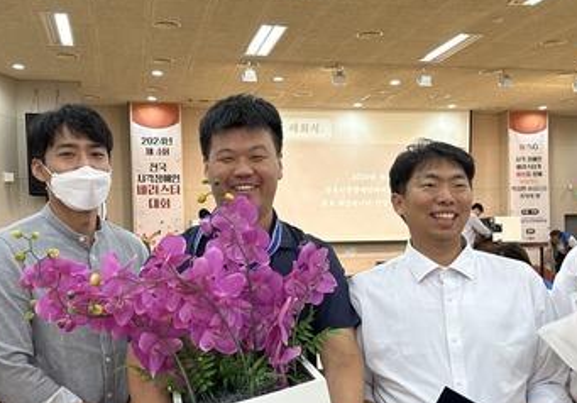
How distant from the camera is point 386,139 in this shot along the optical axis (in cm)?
1511

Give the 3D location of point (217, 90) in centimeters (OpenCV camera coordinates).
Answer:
(-124, -192, 1259)

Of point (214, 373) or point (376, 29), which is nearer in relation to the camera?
point (214, 373)

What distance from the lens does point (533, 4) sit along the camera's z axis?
7861mm

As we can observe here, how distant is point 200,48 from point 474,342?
831cm

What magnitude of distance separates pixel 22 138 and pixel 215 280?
11.4 m

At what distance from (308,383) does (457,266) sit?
753 mm

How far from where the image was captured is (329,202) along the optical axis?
14.7 metres

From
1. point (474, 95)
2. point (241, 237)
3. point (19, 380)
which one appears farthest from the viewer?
point (474, 95)

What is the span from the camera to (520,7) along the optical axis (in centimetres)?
798

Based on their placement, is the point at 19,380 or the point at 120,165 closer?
the point at 19,380

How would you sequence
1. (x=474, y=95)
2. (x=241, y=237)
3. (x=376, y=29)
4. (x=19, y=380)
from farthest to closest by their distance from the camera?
1. (x=474, y=95)
2. (x=376, y=29)
3. (x=19, y=380)
4. (x=241, y=237)

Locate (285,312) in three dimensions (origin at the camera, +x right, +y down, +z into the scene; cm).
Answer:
(-1, 19, 123)

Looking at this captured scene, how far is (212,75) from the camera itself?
11292 millimetres

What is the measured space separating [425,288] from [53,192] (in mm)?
1030

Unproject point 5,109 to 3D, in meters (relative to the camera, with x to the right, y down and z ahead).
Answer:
(-4.47, -1.45, 11.39)

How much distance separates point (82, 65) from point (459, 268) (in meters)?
9.61

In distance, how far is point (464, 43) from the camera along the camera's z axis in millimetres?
9556

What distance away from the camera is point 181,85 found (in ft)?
40.0

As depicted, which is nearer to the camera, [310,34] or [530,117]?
[310,34]

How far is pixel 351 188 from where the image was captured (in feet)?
48.4

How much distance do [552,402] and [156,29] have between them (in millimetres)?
7695

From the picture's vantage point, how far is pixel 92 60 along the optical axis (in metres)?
10.3
